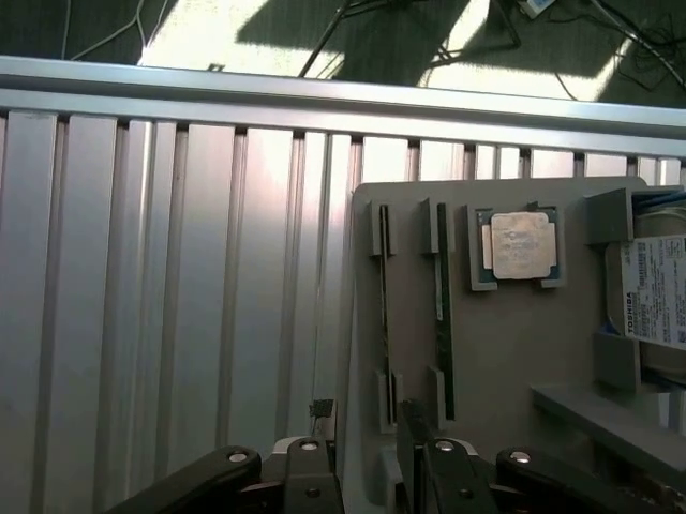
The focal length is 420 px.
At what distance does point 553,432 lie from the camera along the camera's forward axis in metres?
0.287

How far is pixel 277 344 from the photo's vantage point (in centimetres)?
28.6

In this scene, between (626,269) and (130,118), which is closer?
(626,269)

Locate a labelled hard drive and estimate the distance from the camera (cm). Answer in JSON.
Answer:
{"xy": [654, 289], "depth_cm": 24.0}

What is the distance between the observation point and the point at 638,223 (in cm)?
25.2

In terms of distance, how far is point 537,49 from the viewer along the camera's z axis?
1171mm

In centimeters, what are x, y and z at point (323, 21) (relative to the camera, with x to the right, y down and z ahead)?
(-5.1, -65.7, 114.3)

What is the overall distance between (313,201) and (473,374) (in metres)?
0.160

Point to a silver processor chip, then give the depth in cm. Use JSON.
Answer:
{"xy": [519, 243], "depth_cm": 27.5}

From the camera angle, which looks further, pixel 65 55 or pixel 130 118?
pixel 65 55

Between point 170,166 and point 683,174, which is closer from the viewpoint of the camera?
point 170,166

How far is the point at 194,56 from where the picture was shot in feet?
3.696

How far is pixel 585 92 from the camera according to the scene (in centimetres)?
117.7

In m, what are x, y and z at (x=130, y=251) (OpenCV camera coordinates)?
(-0.143, -0.008, 0.283)

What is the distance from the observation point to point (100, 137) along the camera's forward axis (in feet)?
0.936

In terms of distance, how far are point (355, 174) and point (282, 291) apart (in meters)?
0.096

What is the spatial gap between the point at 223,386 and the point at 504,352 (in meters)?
0.191

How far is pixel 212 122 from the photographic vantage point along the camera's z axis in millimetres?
290

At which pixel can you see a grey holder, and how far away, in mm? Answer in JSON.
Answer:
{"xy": [504, 353], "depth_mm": 285}

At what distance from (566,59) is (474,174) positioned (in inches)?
45.19
